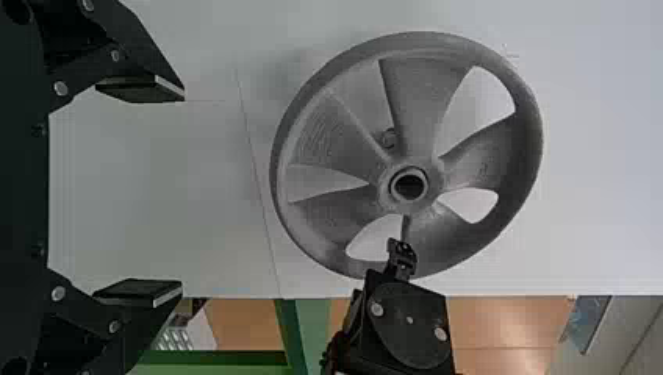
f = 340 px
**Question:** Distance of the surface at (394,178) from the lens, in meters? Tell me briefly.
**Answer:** From the viewpoint of this photo, the surface at (394,178) is 0.342 m away.

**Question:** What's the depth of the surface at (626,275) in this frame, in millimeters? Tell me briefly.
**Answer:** In camera coordinates, the surface at (626,275) has a depth of 538 mm.

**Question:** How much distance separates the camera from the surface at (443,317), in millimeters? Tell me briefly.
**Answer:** From where the picture was taken, the surface at (443,317) is about 296 mm away.

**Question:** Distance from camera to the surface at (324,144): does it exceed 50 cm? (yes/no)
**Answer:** No.

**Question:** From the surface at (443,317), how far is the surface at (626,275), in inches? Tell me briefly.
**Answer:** The 3D distance between the surface at (443,317) and the surface at (626,275) comes to 17.6 in.

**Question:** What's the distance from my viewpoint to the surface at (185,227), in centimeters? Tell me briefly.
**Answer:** The camera is separated from the surface at (185,227) by 53.8 cm.

